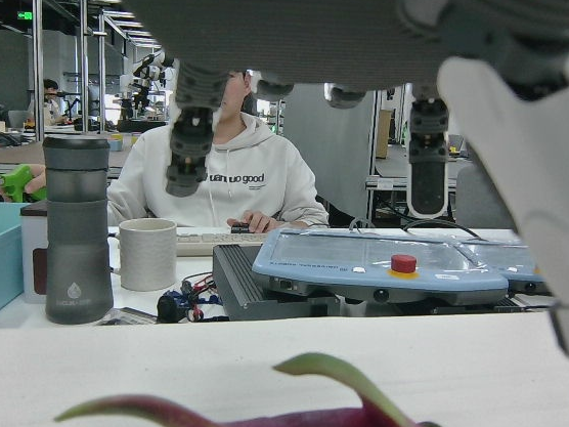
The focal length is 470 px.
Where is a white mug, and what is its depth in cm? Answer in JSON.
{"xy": [148, 253], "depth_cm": 69.1}
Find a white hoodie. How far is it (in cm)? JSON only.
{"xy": [220, 180], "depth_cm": 133.0}
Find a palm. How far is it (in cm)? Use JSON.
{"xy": [383, 6], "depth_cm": 8.1}
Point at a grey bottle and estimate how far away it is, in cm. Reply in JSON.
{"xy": [77, 224], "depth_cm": 56.6}
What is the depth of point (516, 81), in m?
0.076
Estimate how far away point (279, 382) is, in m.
0.341
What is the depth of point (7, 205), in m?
0.771
